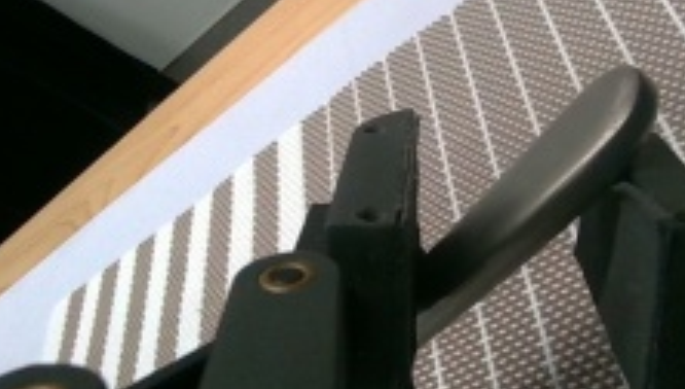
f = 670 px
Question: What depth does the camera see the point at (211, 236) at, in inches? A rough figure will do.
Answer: Roughly 9 in from the viewpoint.

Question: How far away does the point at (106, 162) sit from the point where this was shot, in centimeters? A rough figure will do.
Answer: About 41 cm.

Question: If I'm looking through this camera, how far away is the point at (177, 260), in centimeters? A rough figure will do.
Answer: That's 25 cm.

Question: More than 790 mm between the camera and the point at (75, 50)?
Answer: Yes

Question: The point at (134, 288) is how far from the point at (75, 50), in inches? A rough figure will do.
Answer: Somewhere around 69 in.

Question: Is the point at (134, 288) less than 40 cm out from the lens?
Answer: Yes

